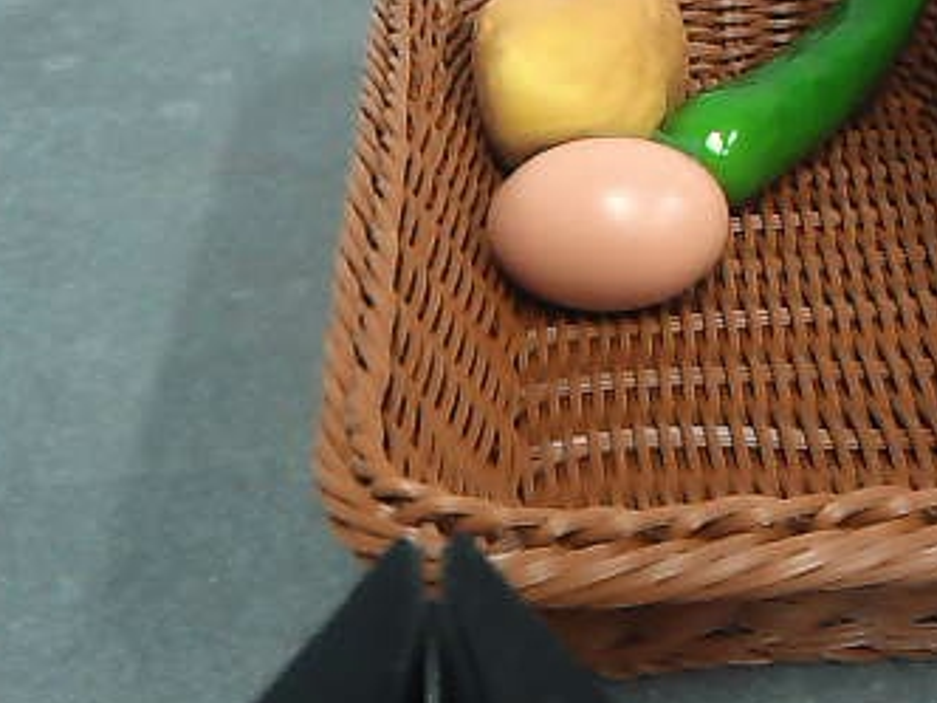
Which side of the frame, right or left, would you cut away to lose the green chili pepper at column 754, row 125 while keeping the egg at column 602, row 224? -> Right
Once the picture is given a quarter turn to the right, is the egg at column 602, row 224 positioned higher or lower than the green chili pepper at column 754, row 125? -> Higher
